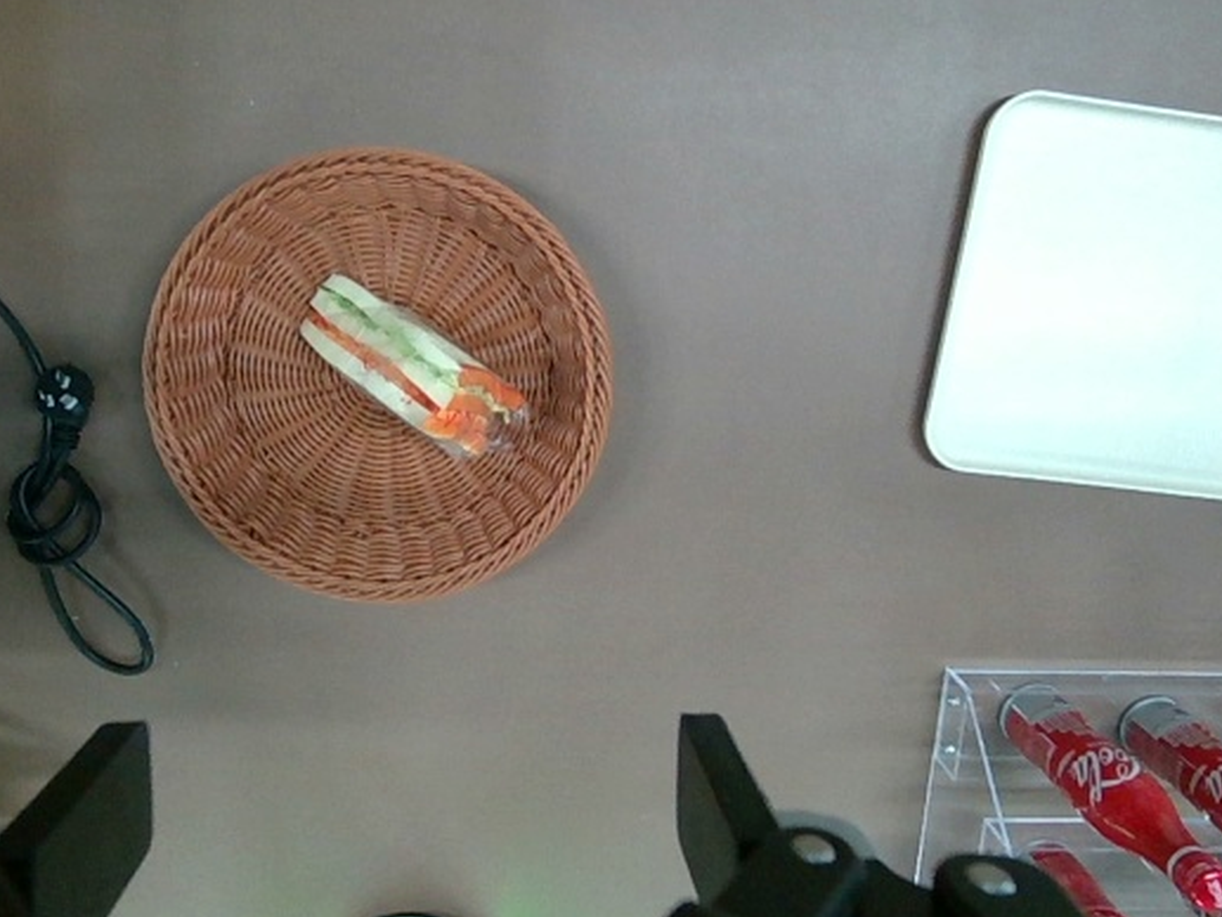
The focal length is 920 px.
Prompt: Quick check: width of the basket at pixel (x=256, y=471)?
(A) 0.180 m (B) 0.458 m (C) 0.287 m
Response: (C) 0.287 m

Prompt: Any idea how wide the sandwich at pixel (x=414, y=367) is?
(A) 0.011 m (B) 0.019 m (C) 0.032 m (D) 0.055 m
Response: (D) 0.055 m

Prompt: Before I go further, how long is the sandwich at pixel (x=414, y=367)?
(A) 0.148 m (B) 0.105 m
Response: (A) 0.148 m

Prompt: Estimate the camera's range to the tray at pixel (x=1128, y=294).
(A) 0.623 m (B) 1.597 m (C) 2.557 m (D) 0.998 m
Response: (A) 0.623 m

